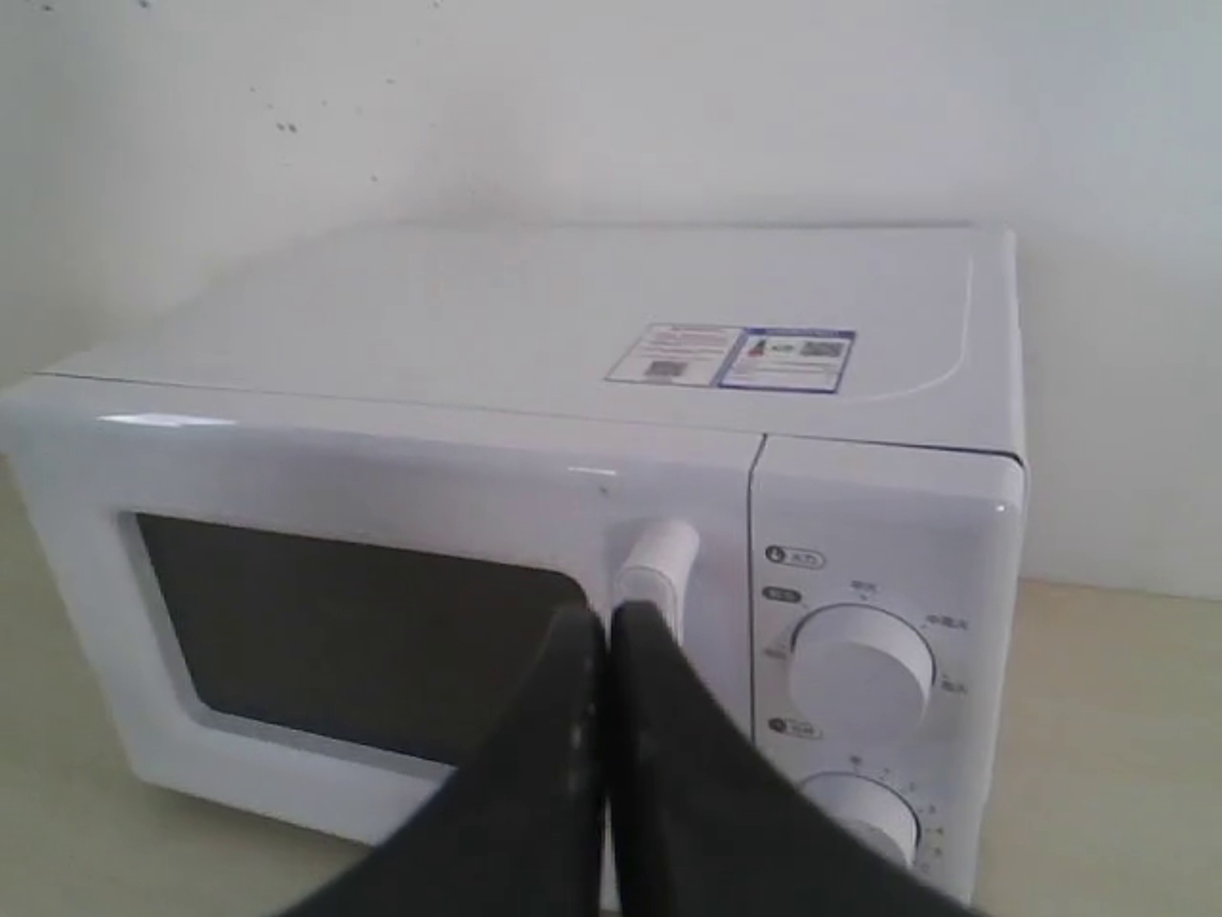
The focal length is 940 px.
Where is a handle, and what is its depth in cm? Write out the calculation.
Location: (650, 562)
Edge pixels: (619, 567), (689, 581)
Size in the image = √((689 − 619)² + (581 − 567)²) = 71 px
Physical size ≈ 2.3 cm
Distance from the camera = focal length × physical size / size in the image = 940 × 2.3 / 71 = 30.5 cm
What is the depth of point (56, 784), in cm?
54.8
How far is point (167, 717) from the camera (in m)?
0.48
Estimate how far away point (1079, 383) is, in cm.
59.1
